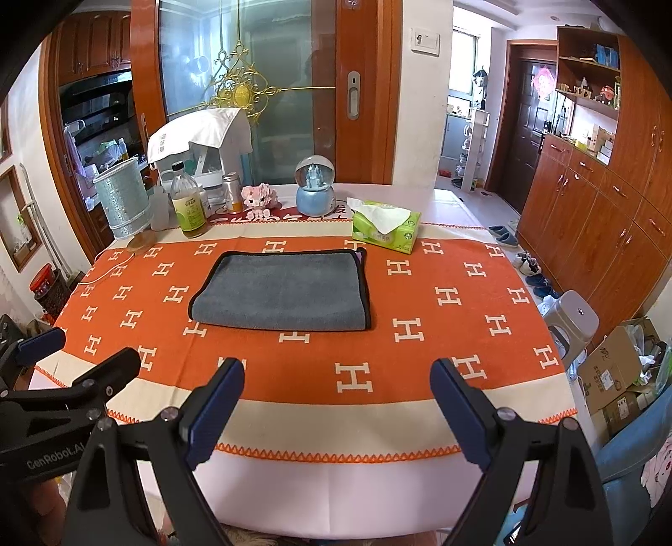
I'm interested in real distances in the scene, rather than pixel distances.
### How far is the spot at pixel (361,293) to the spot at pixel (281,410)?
They're about 222 mm apart.

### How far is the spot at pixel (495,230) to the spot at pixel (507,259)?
They're about 1869 mm apart.

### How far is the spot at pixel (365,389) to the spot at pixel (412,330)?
They're about 127 mm apart.

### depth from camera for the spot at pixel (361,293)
About 422 mm from the camera.

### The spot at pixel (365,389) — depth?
Depth: 322 mm.

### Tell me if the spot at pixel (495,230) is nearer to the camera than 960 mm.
No

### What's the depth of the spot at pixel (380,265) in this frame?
504 mm from the camera.

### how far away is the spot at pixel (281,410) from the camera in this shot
300 mm, roughly.

